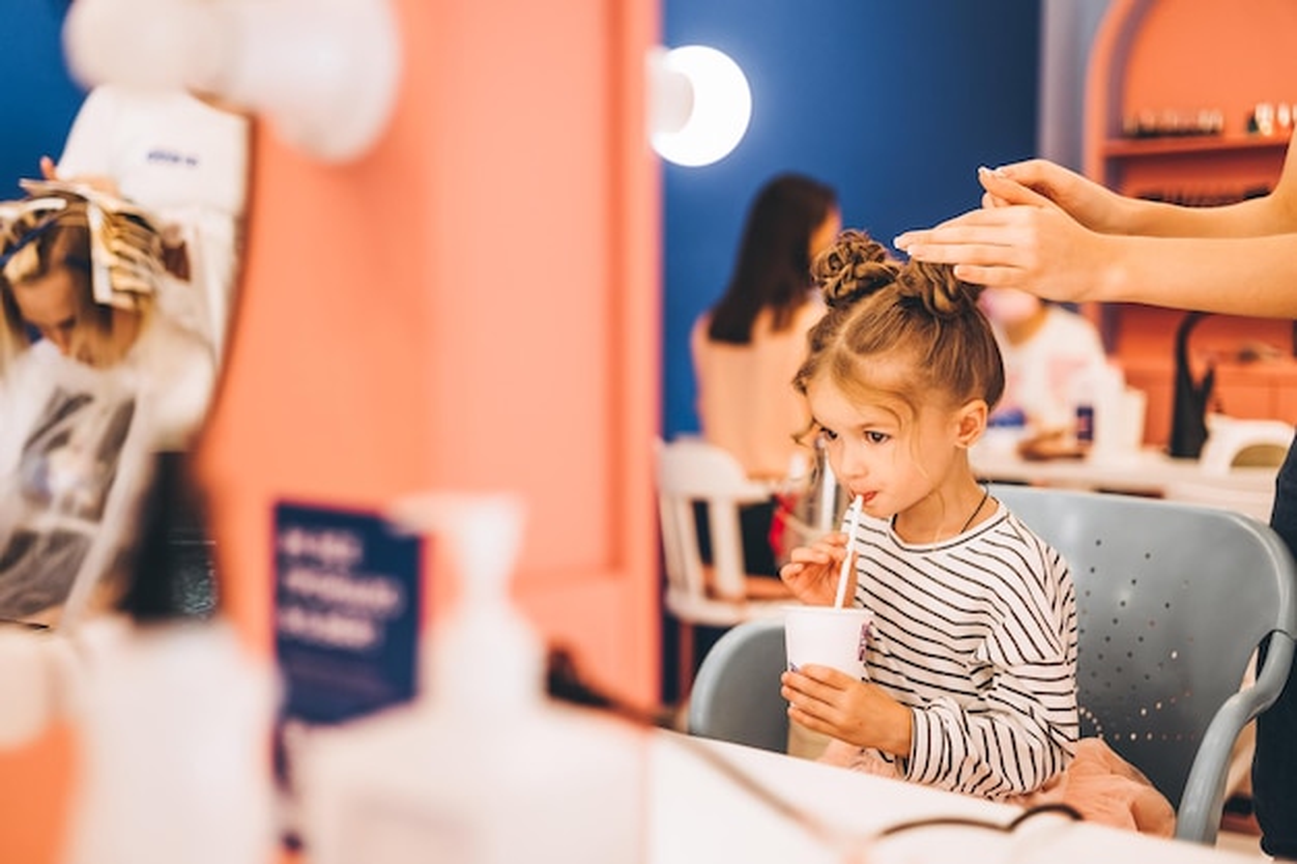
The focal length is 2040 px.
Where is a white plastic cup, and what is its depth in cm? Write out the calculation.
Pixel: (827, 637)
Opposite edges: (784, 630), (867, 643)
Size in pixels = sqrt((867 - 784)**2 + (643 - 630)**2) = 84 px
True size ~ 7.3 cm
Depth = focal length * true size / size in pixels = 2040 * 7.3 / 84 = 177.3 cm
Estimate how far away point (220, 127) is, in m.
1.152
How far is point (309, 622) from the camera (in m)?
1.131
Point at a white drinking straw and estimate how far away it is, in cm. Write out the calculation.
Pixel: (848, 558)
Opposite edges: (838, 608), (858, 496)
Size in pixels = sqrt((858 - 838)**2 + (608 - 496)**2) = 114 px
True size ~ 10.1 cm
Depth = focal length * true size / size in pixels = 2040 * 10.1 / 114 = 180.7 cm
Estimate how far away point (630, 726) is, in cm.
114.8
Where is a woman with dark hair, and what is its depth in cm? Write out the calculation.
Pixel: (765, 344)
Opposite edges: (748, 568), (786, 175)
Size in pixels = sqrt((786 - 748)**2 + (568 - 175)**2) = 395 px
True size ~ 75.5 cm
Depth = focal length * true size / size in pixels = 2040 * 75.5 / 395 = 389.9 cm
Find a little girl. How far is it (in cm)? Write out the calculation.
Pixel: (939, 558)
Opposite edges: (848, 235), (1005, 798)
Size in pixels = sqrt((1005 - 848)**2 + (798 - 235)**2) = 584 px
True size ~ 56.4 cm
Depth = focal length * true size / size in pixels = 2040 * 56.4 / 584 = 197.0 cm
